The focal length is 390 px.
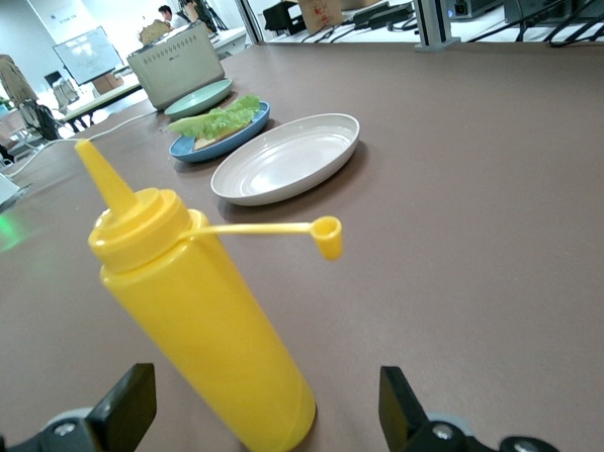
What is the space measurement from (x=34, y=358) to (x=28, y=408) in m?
0.068

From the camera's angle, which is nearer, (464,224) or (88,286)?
(464,224)

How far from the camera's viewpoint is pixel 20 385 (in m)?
0.340

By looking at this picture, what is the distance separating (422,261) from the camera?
0.287m

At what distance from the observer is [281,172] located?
0.493 meters

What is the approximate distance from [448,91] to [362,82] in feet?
0.677

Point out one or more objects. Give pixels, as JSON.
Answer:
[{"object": "whiteboard", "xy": [91, 55]}]

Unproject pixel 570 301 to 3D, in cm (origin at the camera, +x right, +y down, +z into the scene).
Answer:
(15.1, 4.3, 22.0)

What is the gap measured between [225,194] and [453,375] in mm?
339

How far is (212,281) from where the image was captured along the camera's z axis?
0.151 meters

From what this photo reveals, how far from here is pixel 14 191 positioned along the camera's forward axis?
3.306 ft

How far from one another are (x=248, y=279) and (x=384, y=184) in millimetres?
165

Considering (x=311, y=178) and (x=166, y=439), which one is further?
(x=311, y=178)

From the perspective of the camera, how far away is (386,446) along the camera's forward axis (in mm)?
192

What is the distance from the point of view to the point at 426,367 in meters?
0.219

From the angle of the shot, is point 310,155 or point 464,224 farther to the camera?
point 310,155

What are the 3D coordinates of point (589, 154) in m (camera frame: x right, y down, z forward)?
(0.233, -0.058, 0.318)

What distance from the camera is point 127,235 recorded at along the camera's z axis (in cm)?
13.7
